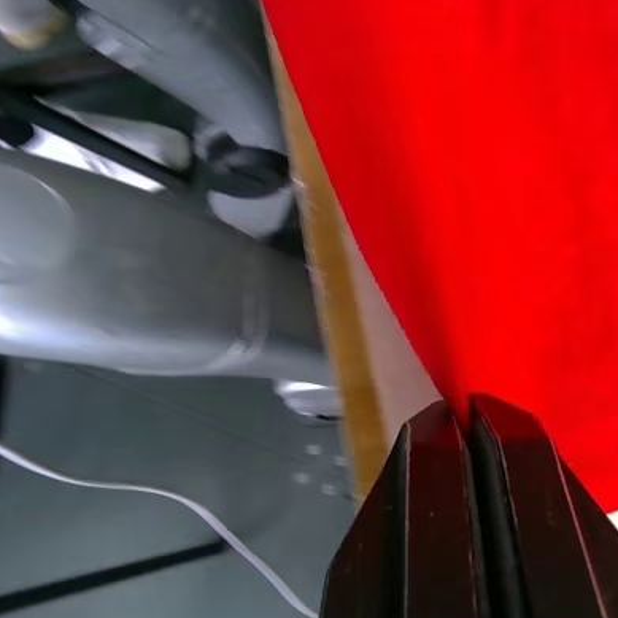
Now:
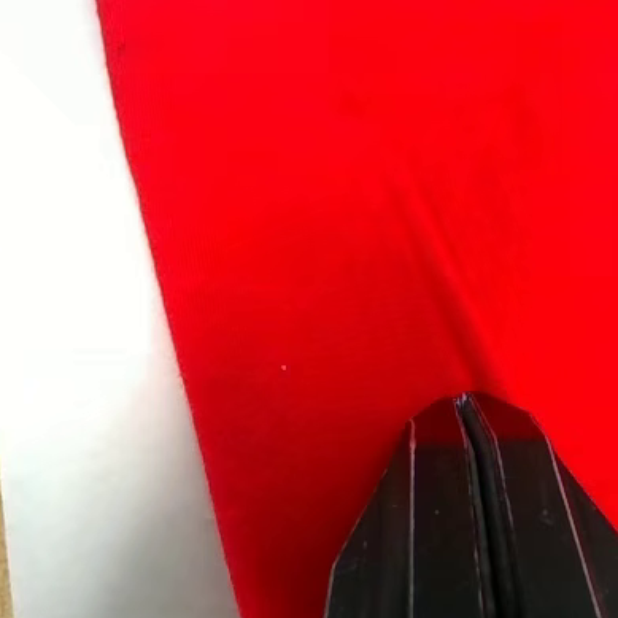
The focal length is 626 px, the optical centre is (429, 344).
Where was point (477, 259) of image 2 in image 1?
out of view
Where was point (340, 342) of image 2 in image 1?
out of view
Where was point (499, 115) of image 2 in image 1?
out of view
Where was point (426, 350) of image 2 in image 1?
out of view
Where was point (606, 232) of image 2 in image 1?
out of view
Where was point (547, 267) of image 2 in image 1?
out of view
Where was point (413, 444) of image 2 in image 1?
on the gripper
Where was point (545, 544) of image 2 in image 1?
on the gripper
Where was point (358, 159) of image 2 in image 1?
out of view
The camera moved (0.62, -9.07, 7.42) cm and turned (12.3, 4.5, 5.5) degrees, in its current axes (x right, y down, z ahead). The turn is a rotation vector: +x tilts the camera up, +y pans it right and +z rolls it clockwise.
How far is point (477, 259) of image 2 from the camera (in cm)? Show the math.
Match in image 1: out of view, so can't triangulate
Depth by eye ~ 11.1 cm
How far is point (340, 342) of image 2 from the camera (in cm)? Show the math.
Match in image 1: out of view, so can't triangulate
Depth by eye ~ 10.3 cm
